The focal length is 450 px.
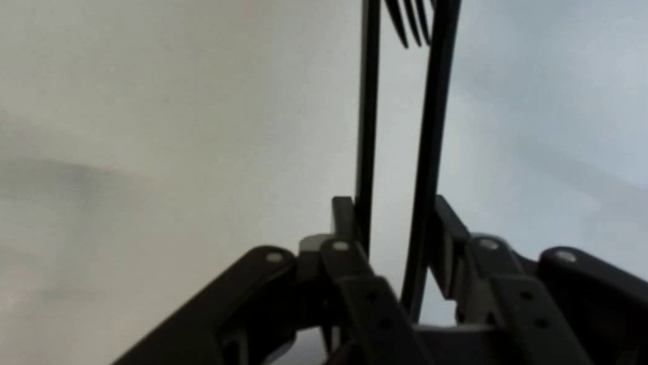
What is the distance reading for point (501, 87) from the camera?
224mm

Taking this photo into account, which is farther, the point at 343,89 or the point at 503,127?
the point at 503,127

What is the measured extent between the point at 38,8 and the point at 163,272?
0.396 feet

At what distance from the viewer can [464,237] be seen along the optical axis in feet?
0.45

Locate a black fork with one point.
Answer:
[407,0]

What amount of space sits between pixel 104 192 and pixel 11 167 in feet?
0.11

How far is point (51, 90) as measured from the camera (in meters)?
0.17

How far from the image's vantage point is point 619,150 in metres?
0.27

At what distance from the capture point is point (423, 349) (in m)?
0.08

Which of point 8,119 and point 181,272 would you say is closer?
point 8,119

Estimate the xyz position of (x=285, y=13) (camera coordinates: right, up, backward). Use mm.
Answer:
(-15, 68, -179)

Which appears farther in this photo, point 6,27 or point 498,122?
point 498,122

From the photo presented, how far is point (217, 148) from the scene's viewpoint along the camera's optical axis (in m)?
0.19

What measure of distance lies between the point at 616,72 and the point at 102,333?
291 mm

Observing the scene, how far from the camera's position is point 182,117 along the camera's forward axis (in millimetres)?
184

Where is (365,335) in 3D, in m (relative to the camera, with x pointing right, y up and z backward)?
(0.008, -0.029, -0.085)

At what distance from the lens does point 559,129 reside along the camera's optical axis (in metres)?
0.25

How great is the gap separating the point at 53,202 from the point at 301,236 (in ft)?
0.36
